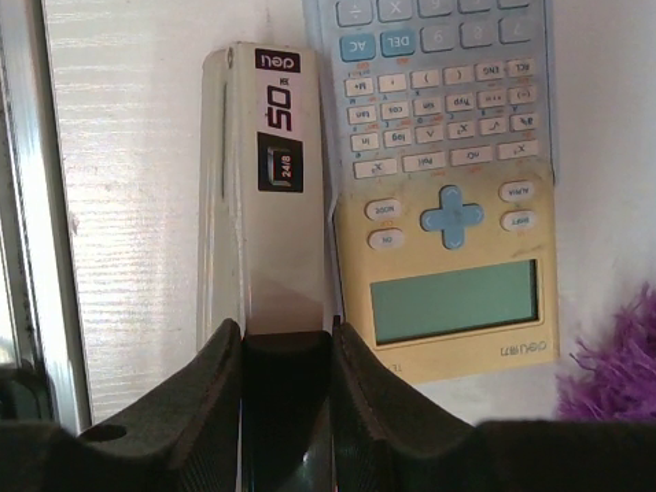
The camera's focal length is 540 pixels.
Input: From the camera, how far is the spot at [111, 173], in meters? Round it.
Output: 0.18
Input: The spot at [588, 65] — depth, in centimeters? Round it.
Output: 20
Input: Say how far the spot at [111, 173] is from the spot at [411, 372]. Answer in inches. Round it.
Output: 5
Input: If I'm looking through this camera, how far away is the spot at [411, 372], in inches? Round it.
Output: 8
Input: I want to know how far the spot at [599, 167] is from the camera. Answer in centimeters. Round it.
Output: 21
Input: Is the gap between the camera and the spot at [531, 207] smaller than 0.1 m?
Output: No
